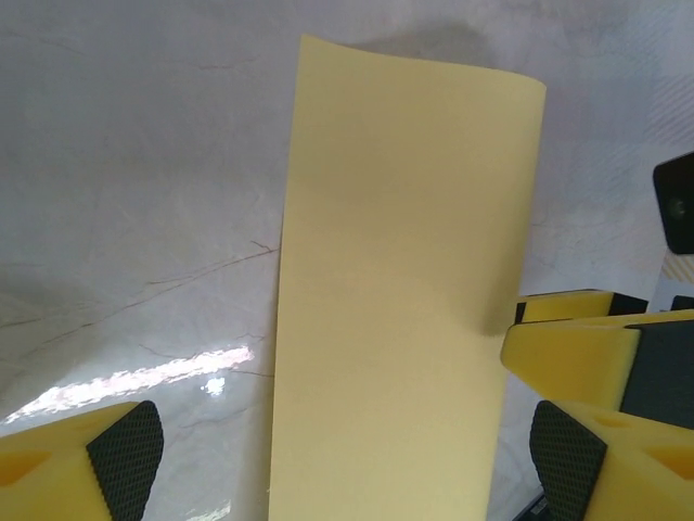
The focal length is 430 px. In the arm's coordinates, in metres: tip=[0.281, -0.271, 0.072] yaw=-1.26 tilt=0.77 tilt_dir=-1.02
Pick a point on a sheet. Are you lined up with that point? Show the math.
Sheet: at (401, 305)
Where the gripper would land if lowered straight down: (222, 342)
Error right in the image: about 0.065 m
Error up in the image: about -0.002 m
Image right, in the arm's axes = (cos(yaw), sin(yaw)) = (cos(-1.26), sin(-1.26)) = (0.306, -0.952)
Image up, in the arm's axes = (-sin(yaw), cos(yaw)) = (0.952, 0.306)
Move = error right * image right + error up * image up = 0.065 * (0.306, -0.952) + (-0.002) * (0.952, 0.306) = (0.018, -0.062) m
New position = tip + move = (0.281, -0.271) + (0.018, -0.062) = (0.299, -0.333) m
Length of the move = sqrt(0.018^2 + (-0.062)^2) = 0.065 m
Lined up (within 0.02 m)? 0.065 >= 0.02, so no
